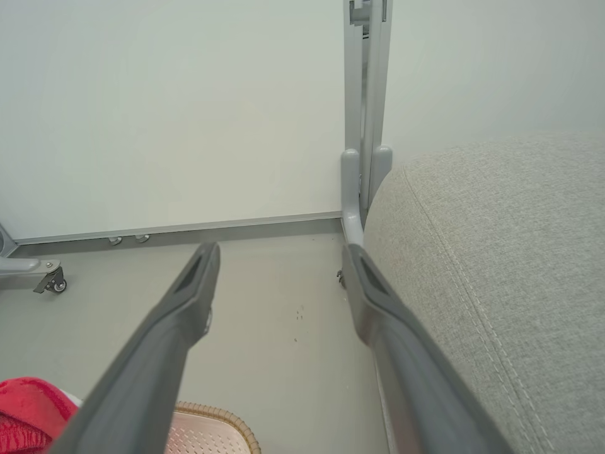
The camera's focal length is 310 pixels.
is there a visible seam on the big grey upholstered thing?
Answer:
yes, there is
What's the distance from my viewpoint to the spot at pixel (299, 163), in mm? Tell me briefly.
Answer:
Depth: 703 millimetres.
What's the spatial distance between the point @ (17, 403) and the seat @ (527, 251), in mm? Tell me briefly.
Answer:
It's about 405 millimetres.
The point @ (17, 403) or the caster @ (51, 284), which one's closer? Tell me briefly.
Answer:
Going with the point @ (17, 403).
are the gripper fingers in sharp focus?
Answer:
no, they look a bit blurry compared with the things behind them.
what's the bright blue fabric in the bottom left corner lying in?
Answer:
the fabric in the bottom left corner is actually red, not blue.
